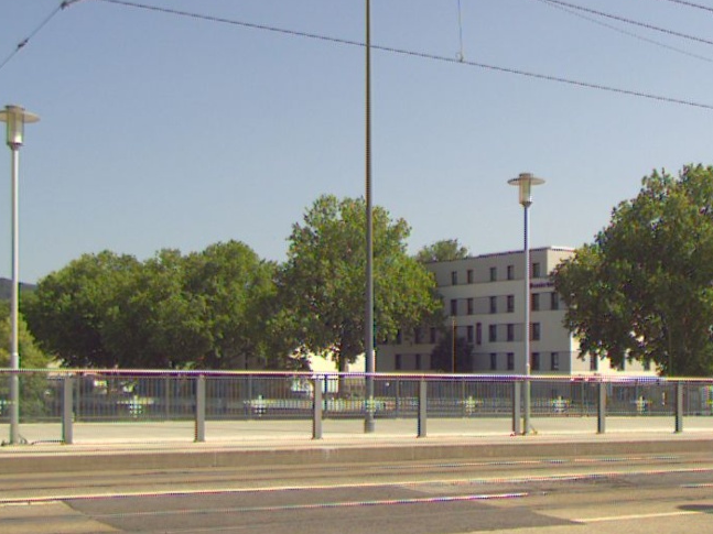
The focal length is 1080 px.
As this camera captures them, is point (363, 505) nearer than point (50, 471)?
Yes

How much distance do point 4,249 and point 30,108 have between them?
1.93 metres

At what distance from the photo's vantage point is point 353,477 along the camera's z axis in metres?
11.3

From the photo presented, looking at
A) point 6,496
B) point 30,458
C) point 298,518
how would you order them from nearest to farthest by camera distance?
point 298,518
point 6,496
point 30,458

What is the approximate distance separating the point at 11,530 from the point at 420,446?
27.9 feet

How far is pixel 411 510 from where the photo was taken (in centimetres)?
886

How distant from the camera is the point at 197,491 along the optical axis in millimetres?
9952

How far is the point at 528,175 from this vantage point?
1995 cm

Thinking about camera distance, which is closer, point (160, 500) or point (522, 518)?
point (522, 518)

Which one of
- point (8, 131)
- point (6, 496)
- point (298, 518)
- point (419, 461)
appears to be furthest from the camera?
point (8, 131)

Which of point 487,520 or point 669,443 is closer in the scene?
point 487,520

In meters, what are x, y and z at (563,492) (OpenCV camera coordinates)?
(2.00, 2.11, 10.37)

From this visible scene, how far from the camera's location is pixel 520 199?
19674 millimetres

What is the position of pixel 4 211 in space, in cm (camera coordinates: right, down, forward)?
(-482, -71, 1492)

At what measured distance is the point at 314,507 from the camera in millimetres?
9068

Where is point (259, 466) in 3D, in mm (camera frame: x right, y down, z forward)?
(-1153, 2262, 12637)

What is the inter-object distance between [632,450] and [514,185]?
18.6 ft

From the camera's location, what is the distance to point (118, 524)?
799 centimetres

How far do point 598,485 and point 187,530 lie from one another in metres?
5.00

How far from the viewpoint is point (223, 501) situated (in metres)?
9.34

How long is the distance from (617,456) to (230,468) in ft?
17.8

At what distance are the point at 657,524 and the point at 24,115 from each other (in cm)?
1078

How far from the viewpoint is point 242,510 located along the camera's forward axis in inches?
345
